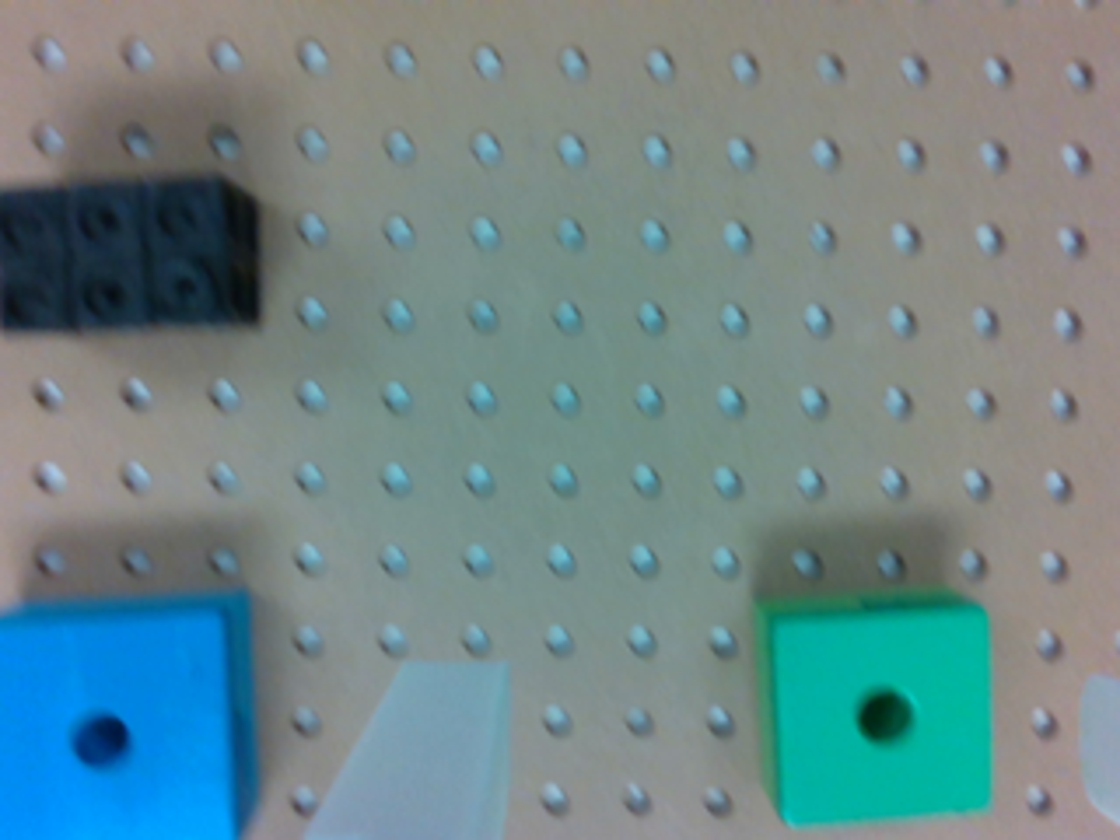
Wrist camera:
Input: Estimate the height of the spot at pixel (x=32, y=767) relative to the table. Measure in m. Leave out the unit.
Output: 0.032
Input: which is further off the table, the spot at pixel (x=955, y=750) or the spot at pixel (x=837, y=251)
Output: spot at pixel (x=955, y=750)
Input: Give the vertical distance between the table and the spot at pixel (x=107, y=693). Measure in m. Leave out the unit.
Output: 0.030
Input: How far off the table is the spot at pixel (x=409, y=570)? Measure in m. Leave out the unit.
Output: 0.000
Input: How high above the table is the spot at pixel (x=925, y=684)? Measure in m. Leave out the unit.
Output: 0.031
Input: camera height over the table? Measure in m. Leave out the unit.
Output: 0.323
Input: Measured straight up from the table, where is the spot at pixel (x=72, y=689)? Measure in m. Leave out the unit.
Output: 0.031
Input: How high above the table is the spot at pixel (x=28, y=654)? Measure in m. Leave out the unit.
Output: 0.032
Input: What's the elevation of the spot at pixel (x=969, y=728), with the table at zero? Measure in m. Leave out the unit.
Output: 0.031
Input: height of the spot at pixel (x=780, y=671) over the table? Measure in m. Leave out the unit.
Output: 0.031
